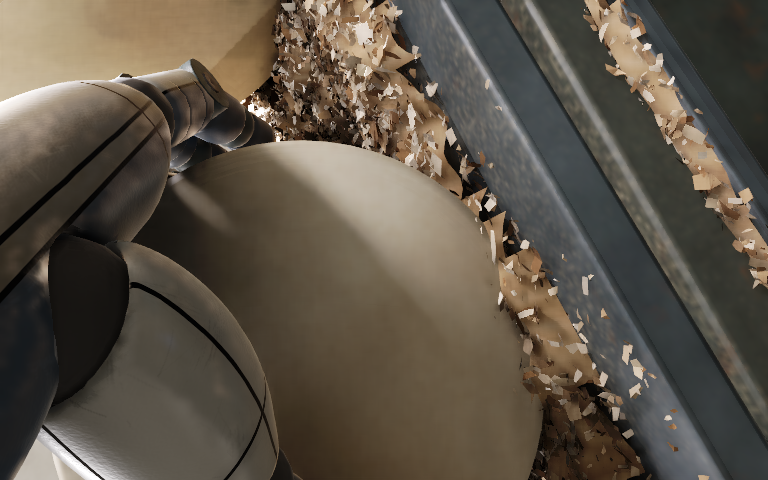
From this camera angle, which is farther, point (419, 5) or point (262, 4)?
point (262, 4)

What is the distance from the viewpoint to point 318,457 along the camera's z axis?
5.37 inches

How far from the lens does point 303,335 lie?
0.140m

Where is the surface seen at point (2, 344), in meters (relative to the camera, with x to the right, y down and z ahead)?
(-0.039, 0.011, 0.063)

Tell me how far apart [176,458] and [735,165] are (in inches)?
4.34

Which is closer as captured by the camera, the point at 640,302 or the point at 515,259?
the point at 640,302

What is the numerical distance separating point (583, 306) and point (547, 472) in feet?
0.134

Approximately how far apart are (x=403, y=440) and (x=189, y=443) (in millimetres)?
64

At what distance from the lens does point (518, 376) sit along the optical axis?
0.463ft

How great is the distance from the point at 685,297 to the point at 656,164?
27 mm

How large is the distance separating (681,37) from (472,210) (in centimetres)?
9.1

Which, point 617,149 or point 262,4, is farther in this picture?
point 262,4

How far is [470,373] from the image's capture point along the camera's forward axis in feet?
0.461

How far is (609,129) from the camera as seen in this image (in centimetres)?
12.3

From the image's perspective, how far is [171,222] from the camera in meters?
0.141

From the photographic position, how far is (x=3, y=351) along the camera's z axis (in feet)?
0.206

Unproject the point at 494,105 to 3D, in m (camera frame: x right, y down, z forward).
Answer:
(0.024, -0.029, 0.132)

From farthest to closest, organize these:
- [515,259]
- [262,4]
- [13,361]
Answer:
1. [262,4]
2. [515,259]
3. [13,361]

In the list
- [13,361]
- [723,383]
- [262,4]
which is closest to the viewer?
[13,361]

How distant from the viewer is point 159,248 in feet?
0.460

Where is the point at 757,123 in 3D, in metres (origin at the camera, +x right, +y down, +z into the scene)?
(0.108, -0.034, 0.178)

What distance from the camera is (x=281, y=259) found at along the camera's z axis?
0.141 meters

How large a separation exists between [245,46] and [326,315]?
137mm
